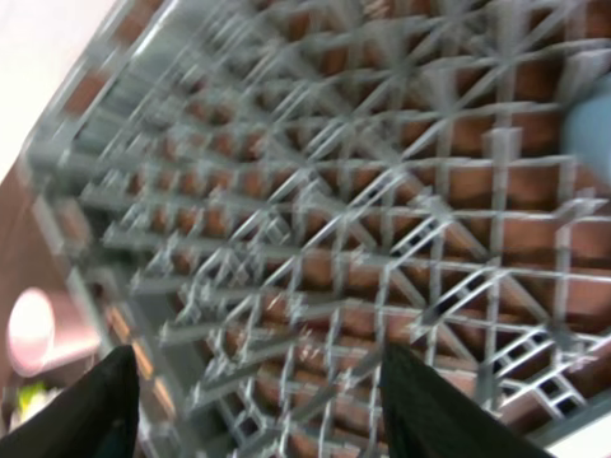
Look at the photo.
i need the depth for the point at [545, 20]
I'd estimate 29.1 cm.
distance camera the point at [312, 191]
35.3 cm.
What's the range from the camera to the point at [536, 102]?
Its depth is about 29.3 cm.
